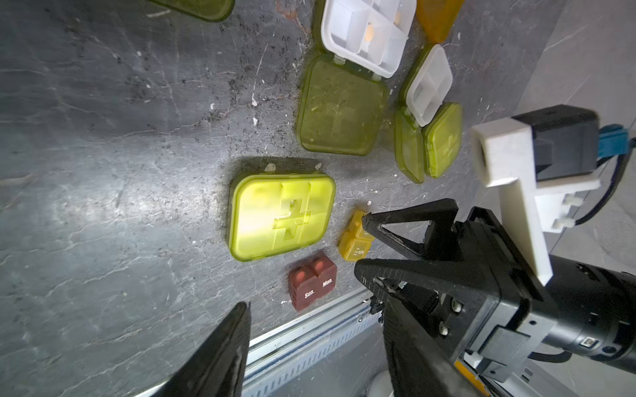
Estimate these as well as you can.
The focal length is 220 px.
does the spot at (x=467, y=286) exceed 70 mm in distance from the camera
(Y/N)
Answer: Y
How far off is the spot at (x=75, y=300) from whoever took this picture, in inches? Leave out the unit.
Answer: 5.4
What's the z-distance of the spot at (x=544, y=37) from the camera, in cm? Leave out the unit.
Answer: 46.6
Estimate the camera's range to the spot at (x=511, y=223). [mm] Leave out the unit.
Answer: 142
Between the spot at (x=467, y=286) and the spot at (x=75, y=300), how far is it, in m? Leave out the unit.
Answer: 0.232
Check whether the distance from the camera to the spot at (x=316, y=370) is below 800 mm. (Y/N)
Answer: Y
